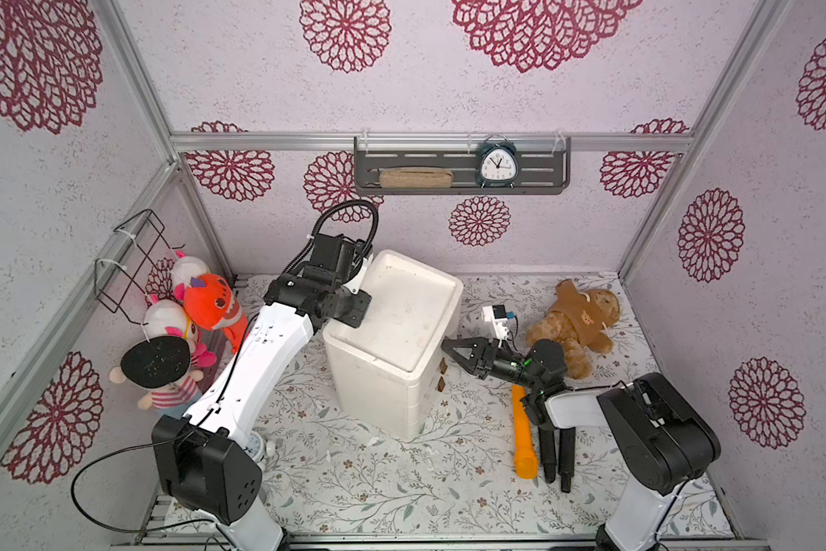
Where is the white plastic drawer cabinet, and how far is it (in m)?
(388, 371), 0.737 m
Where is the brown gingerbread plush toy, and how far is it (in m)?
(577, 321), 1.024 m
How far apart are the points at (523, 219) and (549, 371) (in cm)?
57.3
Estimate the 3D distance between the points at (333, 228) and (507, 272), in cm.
53.8
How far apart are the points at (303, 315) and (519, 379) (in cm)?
44.1
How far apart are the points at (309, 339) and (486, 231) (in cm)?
75.8
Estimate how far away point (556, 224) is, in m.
1.161
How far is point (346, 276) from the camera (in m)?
0.647
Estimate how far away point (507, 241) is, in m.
1.207
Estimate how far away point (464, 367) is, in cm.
82.0
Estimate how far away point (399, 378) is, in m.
0.734
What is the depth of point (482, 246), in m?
1.225
